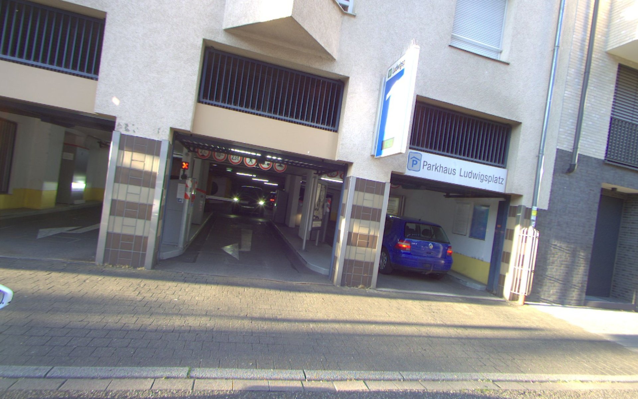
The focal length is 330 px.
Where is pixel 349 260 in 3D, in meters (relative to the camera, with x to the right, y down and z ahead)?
(0.55, 0.95, 6.19)

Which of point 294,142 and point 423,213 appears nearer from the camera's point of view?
point 294,142

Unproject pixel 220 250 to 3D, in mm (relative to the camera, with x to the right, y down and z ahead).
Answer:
(-2423, 973, 7950)

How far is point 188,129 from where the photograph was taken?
5392 millimetres

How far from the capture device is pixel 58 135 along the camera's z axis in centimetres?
937

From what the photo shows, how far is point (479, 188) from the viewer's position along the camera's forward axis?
7.05 metres

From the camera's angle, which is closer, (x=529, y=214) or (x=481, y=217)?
(x=529, y=214)

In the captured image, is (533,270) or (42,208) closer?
(533,270)

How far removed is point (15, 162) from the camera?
8358 mm

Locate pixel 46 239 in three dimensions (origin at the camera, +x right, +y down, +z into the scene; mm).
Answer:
(-5288, 585, 6329)

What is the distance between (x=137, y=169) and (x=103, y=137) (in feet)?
27.6

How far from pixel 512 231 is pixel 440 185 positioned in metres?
1.98

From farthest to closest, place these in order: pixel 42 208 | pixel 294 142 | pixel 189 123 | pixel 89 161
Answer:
pixel 89 161 > pixel 42 208 > pixel 294 142 > pixel 189 123

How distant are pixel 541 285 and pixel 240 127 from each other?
7.27m

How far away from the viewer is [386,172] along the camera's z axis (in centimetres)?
629

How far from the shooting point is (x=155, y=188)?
5.27 meters

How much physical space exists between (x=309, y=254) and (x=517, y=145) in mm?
5387

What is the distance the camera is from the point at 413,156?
6635mm

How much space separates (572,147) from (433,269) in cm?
412

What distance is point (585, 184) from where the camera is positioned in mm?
7567

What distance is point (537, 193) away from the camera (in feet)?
23.0

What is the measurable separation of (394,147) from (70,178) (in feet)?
35.9

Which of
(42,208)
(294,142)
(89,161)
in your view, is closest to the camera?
(294,142)
